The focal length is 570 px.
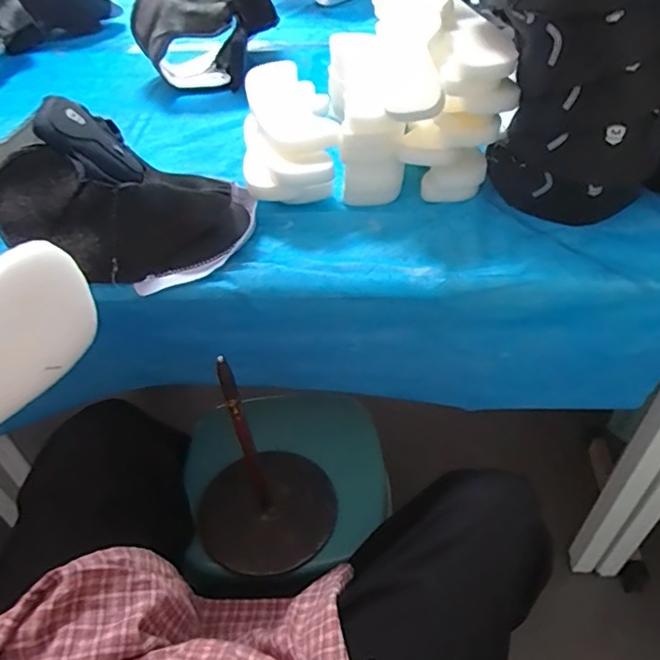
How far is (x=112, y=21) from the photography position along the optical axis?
1.25 meters

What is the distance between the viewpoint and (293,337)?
64.4 centimetres

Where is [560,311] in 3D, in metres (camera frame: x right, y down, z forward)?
(0.240, -0.019, 0.578)

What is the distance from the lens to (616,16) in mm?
485

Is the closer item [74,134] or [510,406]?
[74,134]

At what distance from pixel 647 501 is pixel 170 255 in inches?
31.89

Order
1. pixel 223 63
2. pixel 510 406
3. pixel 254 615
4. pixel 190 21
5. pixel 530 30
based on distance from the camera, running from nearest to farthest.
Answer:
pixel 530 30, pixel 254 615, pixel 510 406, pixel 190 21, pixel 223 63

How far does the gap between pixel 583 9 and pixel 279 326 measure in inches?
16.30

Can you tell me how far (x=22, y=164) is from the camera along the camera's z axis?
1.781 ft

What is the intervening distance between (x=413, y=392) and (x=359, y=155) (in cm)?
30.3

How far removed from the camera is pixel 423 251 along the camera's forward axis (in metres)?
0.61

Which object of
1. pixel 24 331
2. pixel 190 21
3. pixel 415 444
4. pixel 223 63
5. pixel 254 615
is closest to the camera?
pixel 24 331

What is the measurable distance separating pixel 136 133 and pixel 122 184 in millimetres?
338

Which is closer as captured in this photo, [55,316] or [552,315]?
[55,316]

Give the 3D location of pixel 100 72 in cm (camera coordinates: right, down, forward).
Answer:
(-41.3, -46.6, 106.2)

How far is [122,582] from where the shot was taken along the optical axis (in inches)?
20.43

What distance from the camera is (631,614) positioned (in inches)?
38.01

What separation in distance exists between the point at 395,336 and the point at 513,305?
0.431 ft

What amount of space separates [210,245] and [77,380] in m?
0.26

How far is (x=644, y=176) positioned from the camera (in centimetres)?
60.1

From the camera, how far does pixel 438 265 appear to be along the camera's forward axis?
586 millimetres

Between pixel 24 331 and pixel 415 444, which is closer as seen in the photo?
pixel 24 331

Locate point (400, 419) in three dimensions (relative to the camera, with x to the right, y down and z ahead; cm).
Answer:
(14.3, 17.9, 112.9)
